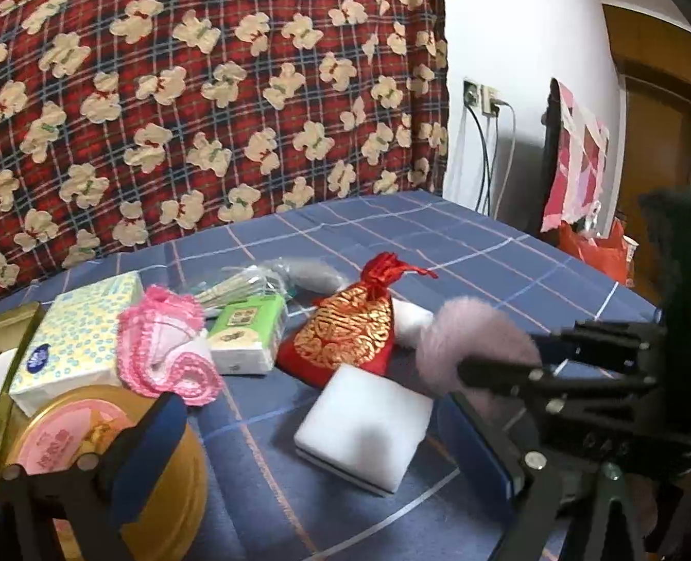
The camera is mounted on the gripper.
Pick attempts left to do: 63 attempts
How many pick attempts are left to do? There are 63 attempts left to do.
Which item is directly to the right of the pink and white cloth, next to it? A small green and white packet is next to it on the right.
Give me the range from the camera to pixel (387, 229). 469 mm.
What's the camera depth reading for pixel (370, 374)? 166 mm.
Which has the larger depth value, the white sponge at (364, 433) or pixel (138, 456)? The white sponge at (364, 433).
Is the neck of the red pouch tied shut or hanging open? The neck of the red pouch is tied shut.
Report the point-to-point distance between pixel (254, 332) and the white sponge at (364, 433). 104 mm.
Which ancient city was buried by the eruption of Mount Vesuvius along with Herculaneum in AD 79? Pompeii
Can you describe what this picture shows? Black gripper jaws reach over a blue checked cloth holding assorted small items, with a plaid fabric hanging behind and a white wall to the right.
